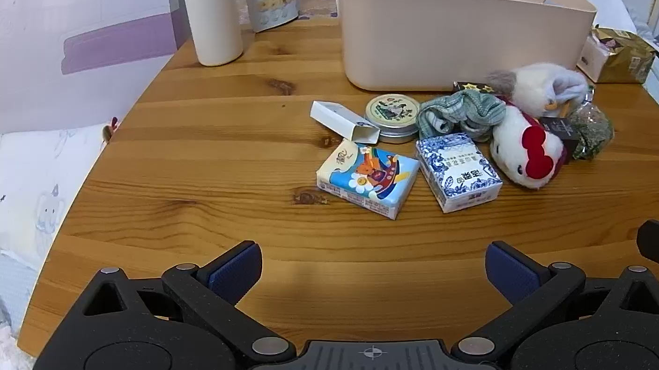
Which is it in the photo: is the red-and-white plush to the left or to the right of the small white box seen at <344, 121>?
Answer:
right
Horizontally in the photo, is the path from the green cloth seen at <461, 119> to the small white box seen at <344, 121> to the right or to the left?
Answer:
left
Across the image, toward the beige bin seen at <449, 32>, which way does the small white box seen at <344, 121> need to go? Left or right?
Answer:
right
